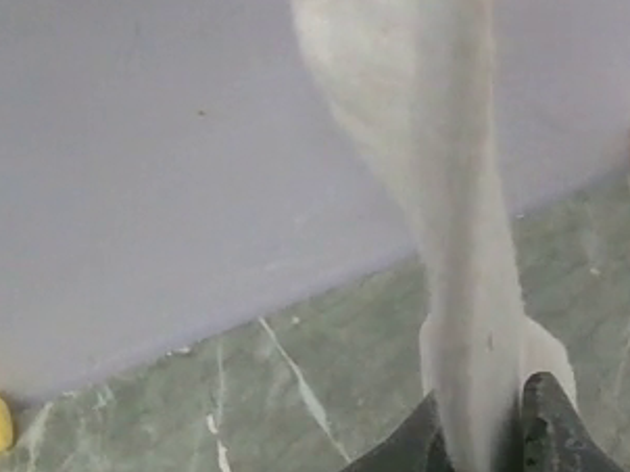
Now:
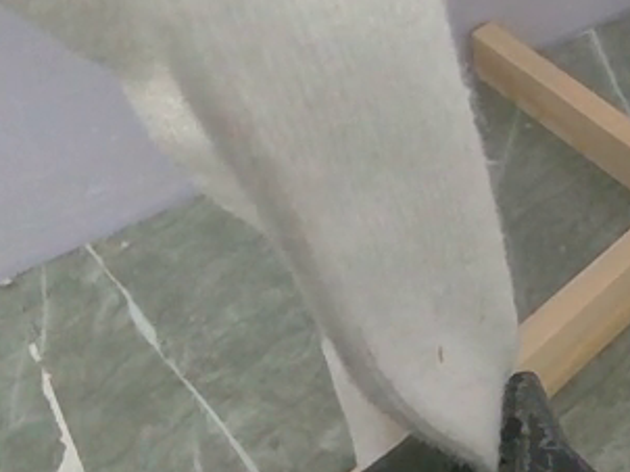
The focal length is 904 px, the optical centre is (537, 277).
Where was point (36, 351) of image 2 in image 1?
[212, 424]
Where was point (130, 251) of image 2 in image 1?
[300, 328]
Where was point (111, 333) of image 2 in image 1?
[283, 410]
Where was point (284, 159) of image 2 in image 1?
moved
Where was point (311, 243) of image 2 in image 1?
moved
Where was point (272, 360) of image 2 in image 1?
hidden
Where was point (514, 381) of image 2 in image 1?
on the gripper
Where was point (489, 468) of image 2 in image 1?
on the gripper
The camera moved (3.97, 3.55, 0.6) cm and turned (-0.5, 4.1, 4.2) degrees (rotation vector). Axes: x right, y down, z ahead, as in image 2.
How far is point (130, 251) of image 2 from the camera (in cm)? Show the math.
In image 1: (300, 328)
Lens distortion: small
Without the rotation = (300, 328) rotated by (0.5, -4.1, -4.2) degrees = (234, 341)
Parallax in x = 234 - 130 = 104 px
Pixels from centre = 234 - 537 = -303 px
Depth = (focal length × move right - pixels from centre × move ahead) / parallax = (904 × 3.97 - (-303) × 0.6) / 104 = (3588.88 - (-181.8)) / 104 = 3770.68 / 104 = 36.3 cm
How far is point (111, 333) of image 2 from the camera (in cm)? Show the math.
In image 1: (283, 410)
Lens distortion: small
Without the rotation = (283, 410) rotated by (0.5, -4.1, -4.2) degrees = (223, 426)
Parallax in x = 223 - 111 = 112 px
Pixels from centre = 223 - 537 = -314 px
Depth = (focal length × move right - pixels from centre × move ahead) / parallax = (904 × 3.97 - (-314) × 0.6) / 112 = (3588.88 - (-188.4)) / 112 = 3777.28 / 112 = 33.7 cm
